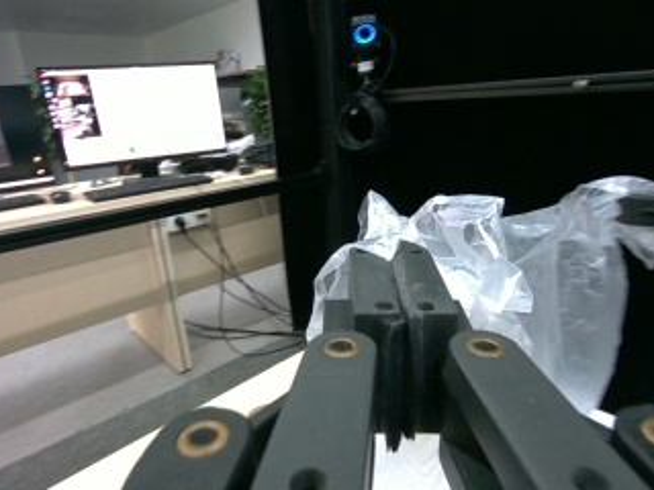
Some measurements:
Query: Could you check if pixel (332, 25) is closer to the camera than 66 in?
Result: yes
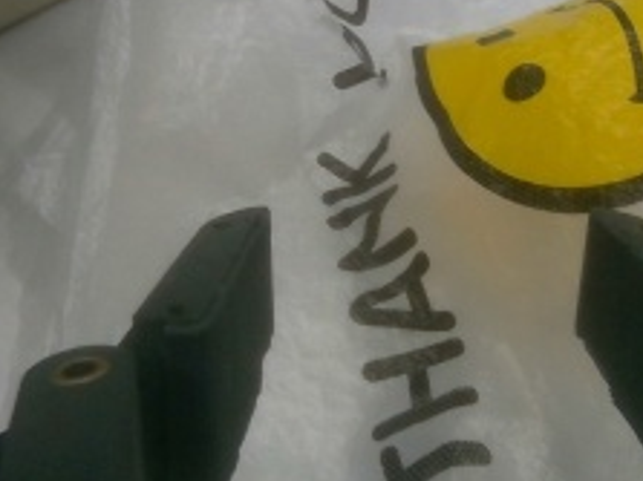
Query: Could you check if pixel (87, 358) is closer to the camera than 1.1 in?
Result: no
